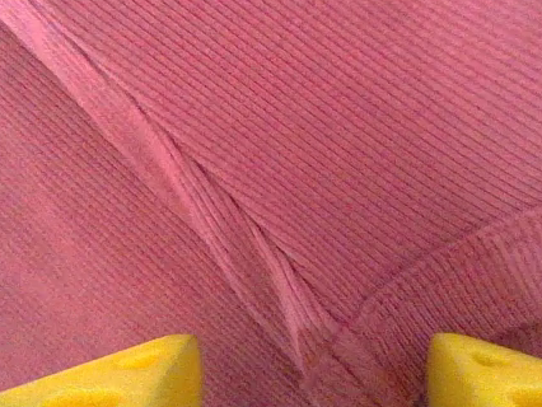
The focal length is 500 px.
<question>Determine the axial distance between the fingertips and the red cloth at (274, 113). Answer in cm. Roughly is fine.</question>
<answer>3cm</answer>
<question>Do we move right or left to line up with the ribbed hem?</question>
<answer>right</answer>
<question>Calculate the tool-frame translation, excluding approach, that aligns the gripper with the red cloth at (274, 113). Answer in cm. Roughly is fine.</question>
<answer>left: 1cm, up: 4cm</answer>
